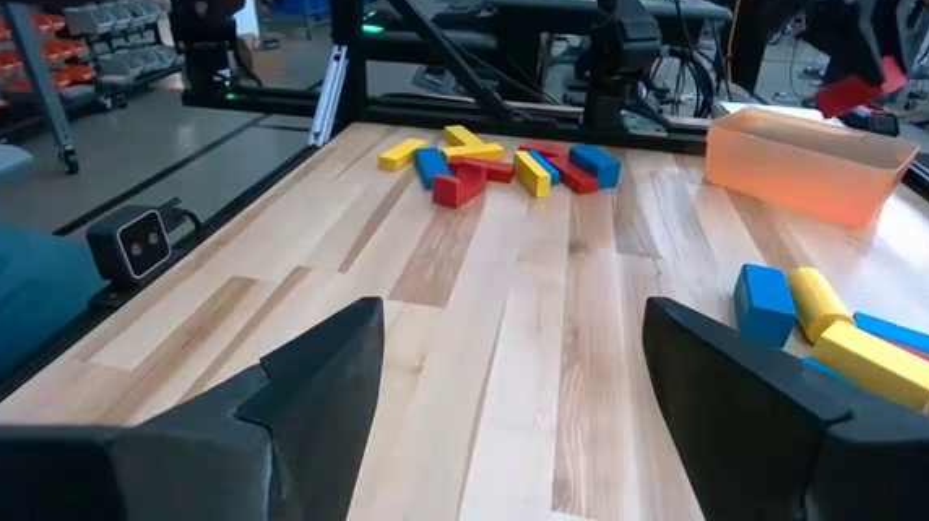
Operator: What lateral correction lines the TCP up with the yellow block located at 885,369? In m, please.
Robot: Close to 0.243 meters to the right.
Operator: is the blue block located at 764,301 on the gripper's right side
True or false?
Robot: true
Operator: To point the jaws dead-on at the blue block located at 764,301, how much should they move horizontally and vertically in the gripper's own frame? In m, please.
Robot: It's 0.195 meters to the right and 0.115 meters down.
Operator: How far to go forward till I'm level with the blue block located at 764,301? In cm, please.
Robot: I'd say 22.6 centimeters.
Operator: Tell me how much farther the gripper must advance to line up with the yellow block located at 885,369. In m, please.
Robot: Something like 0.170 meters.
